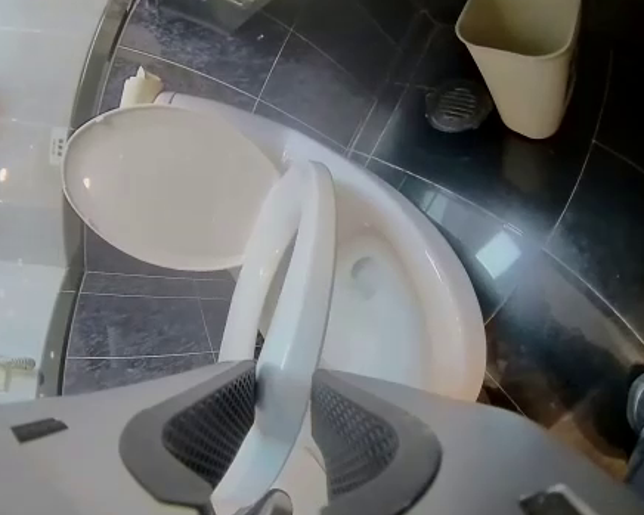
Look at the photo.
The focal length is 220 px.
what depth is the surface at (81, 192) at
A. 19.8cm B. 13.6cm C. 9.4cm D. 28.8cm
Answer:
D.
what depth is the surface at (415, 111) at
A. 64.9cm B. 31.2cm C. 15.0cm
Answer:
A.
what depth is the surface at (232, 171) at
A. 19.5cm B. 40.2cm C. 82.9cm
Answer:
B.
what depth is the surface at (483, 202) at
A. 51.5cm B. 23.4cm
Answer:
A.
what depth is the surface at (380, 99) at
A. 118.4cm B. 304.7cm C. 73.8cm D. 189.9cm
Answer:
C.
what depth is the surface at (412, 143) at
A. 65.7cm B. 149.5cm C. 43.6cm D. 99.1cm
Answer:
A.
